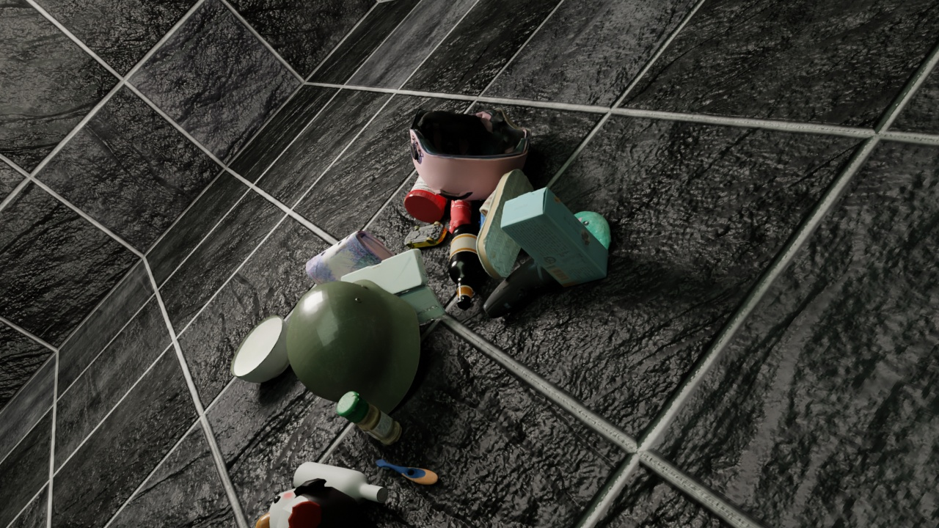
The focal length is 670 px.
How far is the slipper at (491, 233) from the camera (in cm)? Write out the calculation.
Opposite edges: (515, 169), (492, 277)
True span across the line of sight ≈ 18.5 cm
Span in pixels = sqrt((515 - 492)^2 + (277 - 169)^2) = 110 px
Depth = focal length * true span / span in pixels = 670 * 18.5 / 110 = 112.7 cm
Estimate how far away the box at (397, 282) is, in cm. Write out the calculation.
Opposite edges: (340, 280), (419, 249)
True span across the line of sight ≈ 15.2 cm
Span in pixels = sqrt((419 - 340)^2 + (280 - 249)^2) = 85 px
Depth = focal length * true span / span in pixels = 670 * 15.2 / 85 = 119.8 cm
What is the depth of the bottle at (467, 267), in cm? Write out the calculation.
Opposite edges: (454, 231), (471, 306)
True span across the line of sight ≈ 13.4 cm
Span in pixels = sqrt((471 - 454)^2 + (306 - 231)^2) = 77 px
Depth = focal length * true span / span in pixels = 670 * 13.4 / 77 = 116.6 cm
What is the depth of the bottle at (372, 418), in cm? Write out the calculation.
Opposite edges: (340, 398), (399, 438)
True span across the line of sight ≈ 10.9 cm
Span in pixels = sqrt((399 - 340)^2 + (438 - 398)^2) = 71 px
Depth = focal length * true span / span in pixels = 670 * 10.9 / 71 = 102.9 cm
